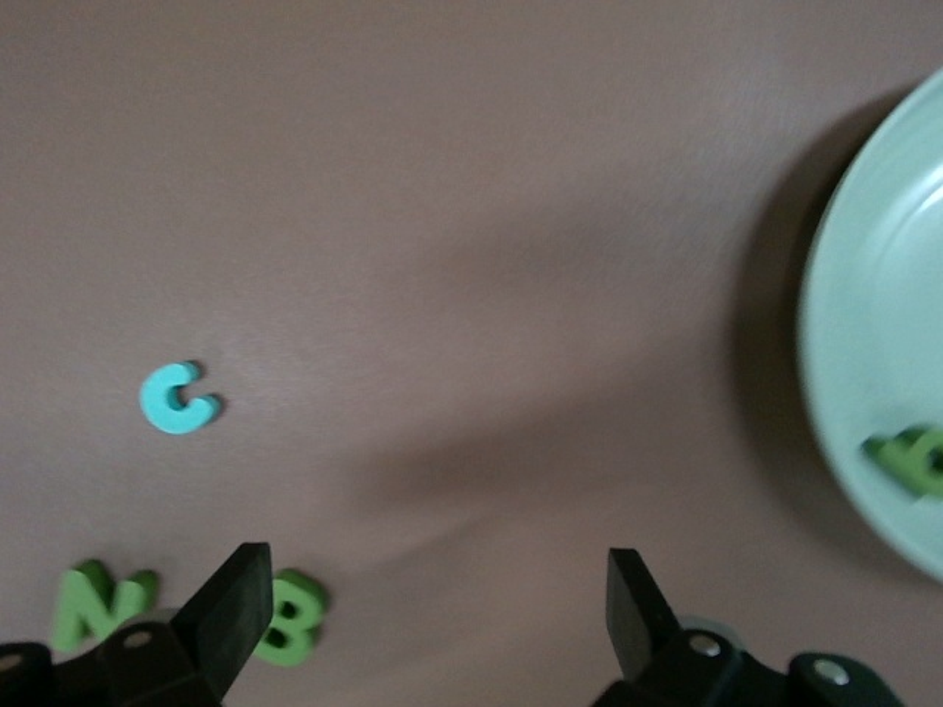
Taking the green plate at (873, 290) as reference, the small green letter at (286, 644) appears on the left side in the photo.
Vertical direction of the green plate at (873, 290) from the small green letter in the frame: up
